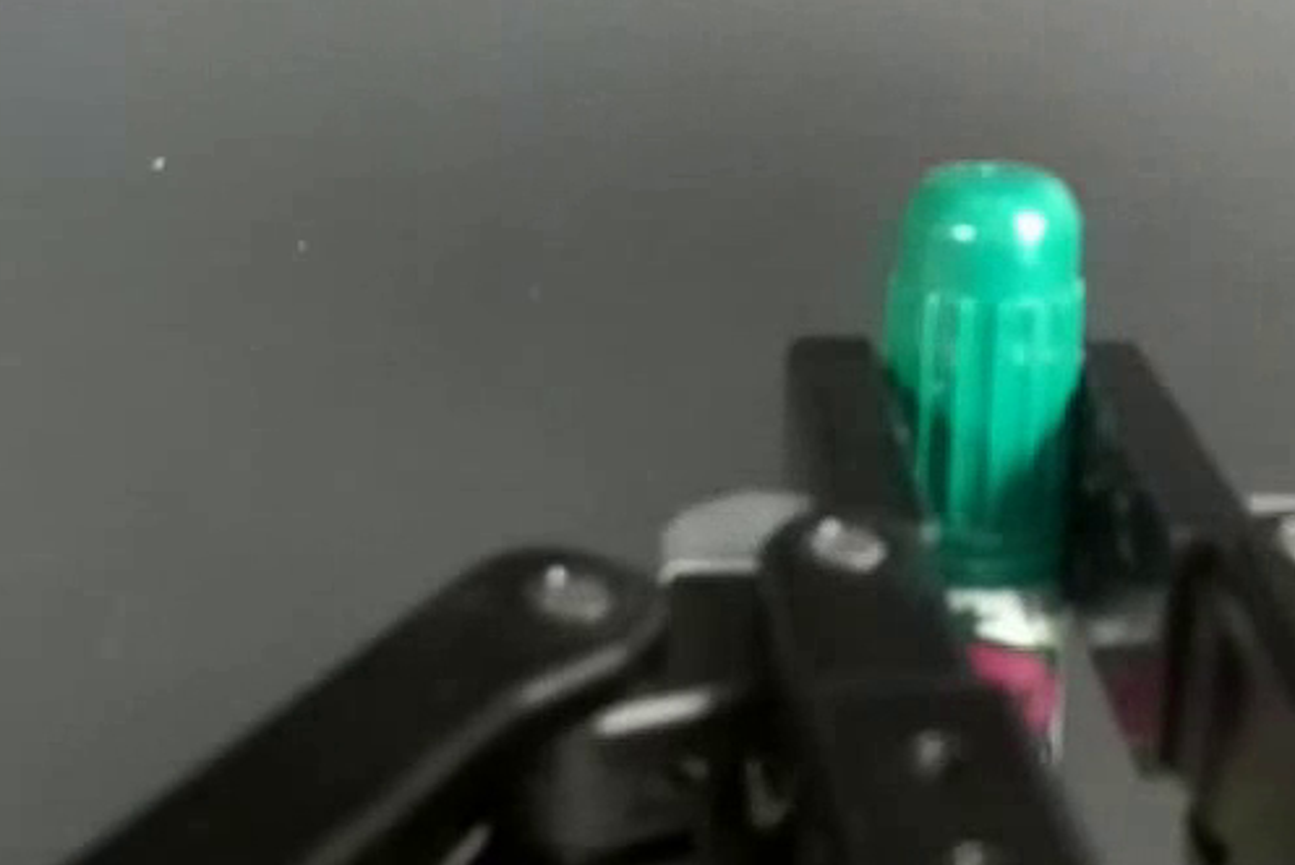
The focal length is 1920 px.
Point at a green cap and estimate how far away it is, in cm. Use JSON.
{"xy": [985, 348], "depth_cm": 16.2}
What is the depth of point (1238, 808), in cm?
12.8
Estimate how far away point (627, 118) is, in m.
0.246
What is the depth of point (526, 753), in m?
0.109
